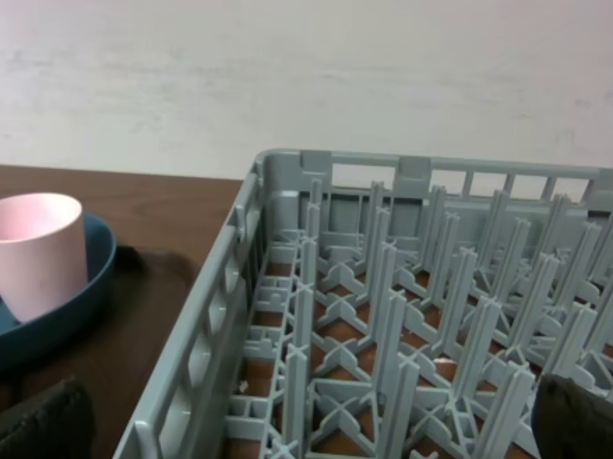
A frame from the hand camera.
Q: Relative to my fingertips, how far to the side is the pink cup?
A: 18.7 centimetres left
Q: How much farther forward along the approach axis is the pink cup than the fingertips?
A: 19.5 centimetres
